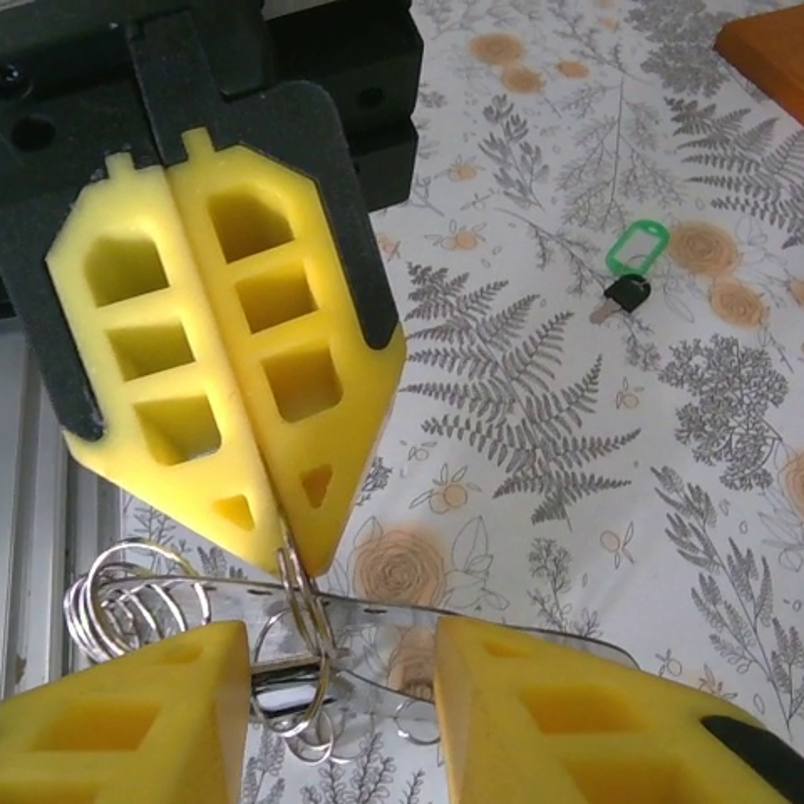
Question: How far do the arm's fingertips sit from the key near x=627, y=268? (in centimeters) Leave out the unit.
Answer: 32.0

